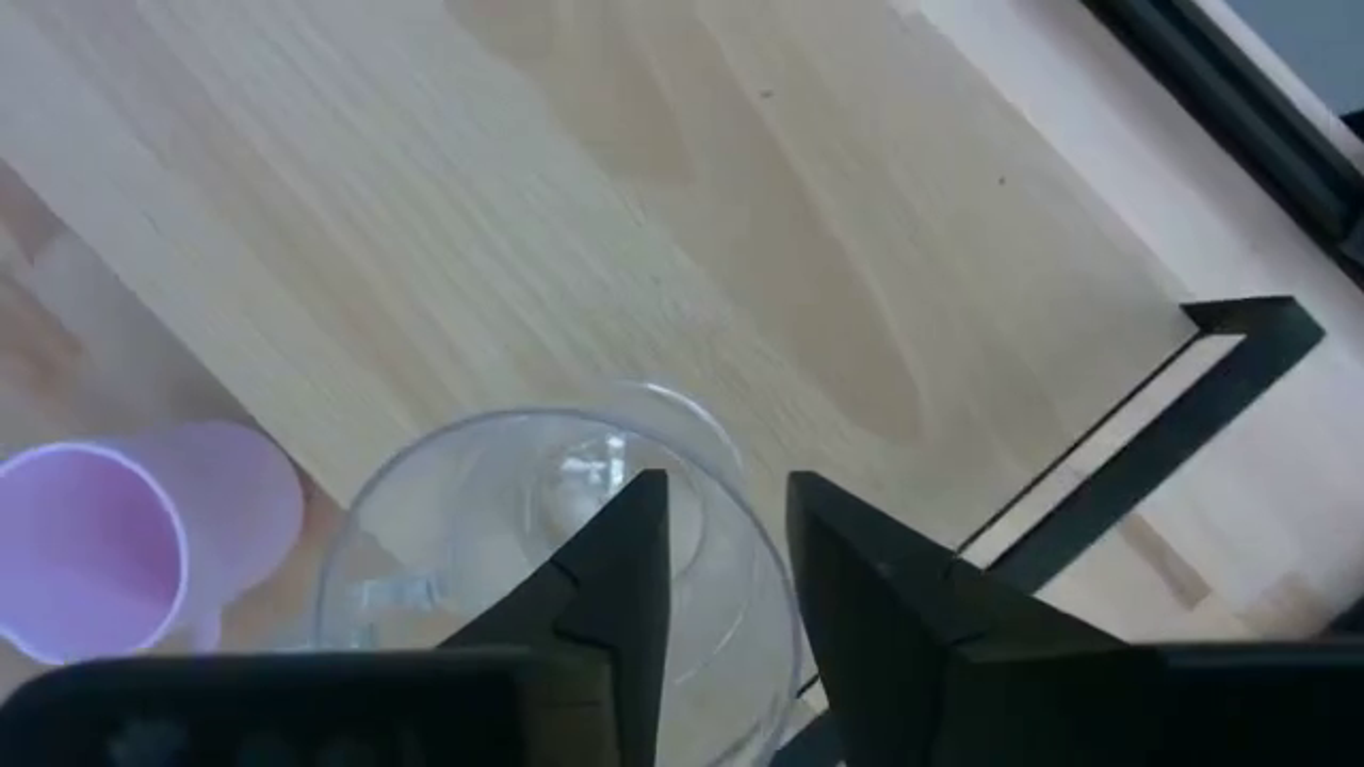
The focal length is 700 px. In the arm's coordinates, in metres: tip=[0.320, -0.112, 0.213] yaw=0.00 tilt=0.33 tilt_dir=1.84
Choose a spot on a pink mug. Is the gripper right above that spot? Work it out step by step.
Pink mug: pixel (101, 512)
Spot straight below the gripper: (744, 442)
Error right in the image ≈ -0.267 m
Error up in the image ≈ -0.045 m
Image right, in the arm's axes = (cos(yaw), sin(yaw)) = (cos(0.00), sin(0.00)) = (1.000, 0.000)
Image up, in the arm's axes = (-sin(yaw), cos(yaw)) = (0.000, 1.000)
Move = error right * image right + error up * image up = -0.267 * (1.000, 0.000) + (-0.045) * (0.000, 1.000) = (-0.267, -0.045) m
Goal = tip + move = (0.320, -0.112) + (-0.267, -0.045) = (0.053, -0.157) m
Length of the move = sqrt((-0.267)^2 + (-0.045)^2) = 0.271 m
Lined up (within 0.02 m)? 0.271 >= 0.02, so no
